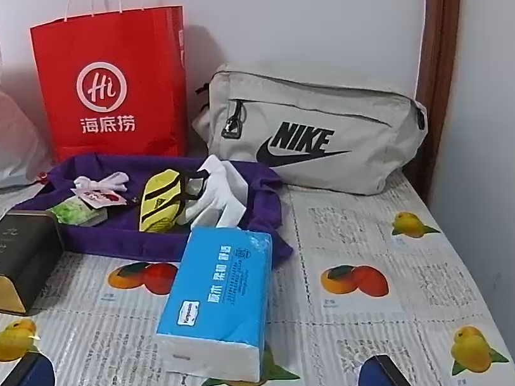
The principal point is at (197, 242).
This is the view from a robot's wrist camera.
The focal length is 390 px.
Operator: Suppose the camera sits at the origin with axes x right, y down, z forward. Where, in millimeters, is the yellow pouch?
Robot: [-58, -67, 515]
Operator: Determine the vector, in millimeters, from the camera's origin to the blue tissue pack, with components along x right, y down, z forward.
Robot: [11, 40, 345]
